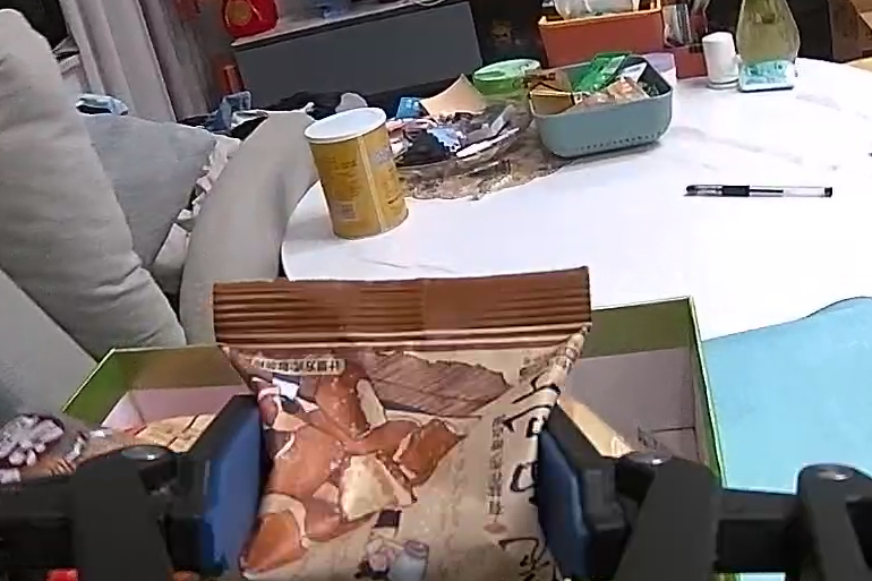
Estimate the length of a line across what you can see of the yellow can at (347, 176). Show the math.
Real size ≈ 7.6 cm
Edge pixels: (322, 183), (394, 164)
Apparent size = √((394 - 322)² + (183 - 164)²) = 74 px
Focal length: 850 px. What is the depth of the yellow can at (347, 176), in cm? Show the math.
Depth = focal length · real size / apparent size = 850 · 7.6 / 74 = 87.3 cm
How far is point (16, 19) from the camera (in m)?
0.521
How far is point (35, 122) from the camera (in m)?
0.506
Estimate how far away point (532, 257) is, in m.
0.737
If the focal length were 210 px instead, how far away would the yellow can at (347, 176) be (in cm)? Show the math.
Depth = focal length · real size / apparent size = 210 · 7.6 / 74 = 21.6 cm
